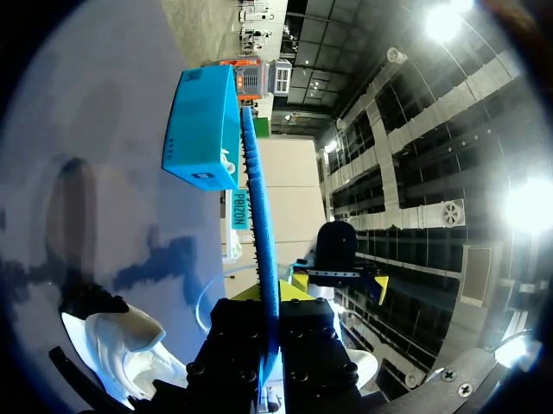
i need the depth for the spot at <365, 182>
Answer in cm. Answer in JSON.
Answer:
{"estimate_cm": 642}
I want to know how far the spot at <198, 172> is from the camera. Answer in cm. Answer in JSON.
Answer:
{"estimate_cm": 41}
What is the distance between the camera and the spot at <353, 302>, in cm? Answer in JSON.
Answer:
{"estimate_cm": 641}
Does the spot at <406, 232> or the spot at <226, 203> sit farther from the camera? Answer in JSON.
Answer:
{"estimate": "spot at <406, 232>"}
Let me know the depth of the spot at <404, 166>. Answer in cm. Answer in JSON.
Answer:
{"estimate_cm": 470}
